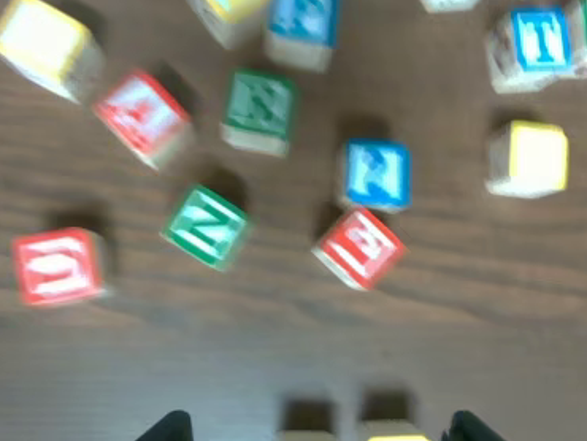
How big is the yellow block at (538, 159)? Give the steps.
Actual size ≈ 3.2 cm
Edge pixels: (537, 185), (541, 124)
Size in the image = sqrt((541 - 537)^2 + (185 - 124)^2) = 61 px
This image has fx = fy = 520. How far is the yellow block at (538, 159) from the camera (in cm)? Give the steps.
Distance = focal length * actual size / size in the image = 520 * 3.2 / 61 = 27.3 cm
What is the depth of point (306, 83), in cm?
28.1
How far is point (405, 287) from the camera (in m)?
0.283
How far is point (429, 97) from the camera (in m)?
0.291
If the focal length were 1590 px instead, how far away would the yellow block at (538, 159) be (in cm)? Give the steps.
Distance = focal length * actual size / size in the image = 1590 * 3.2 / 61 = 83.4 cm
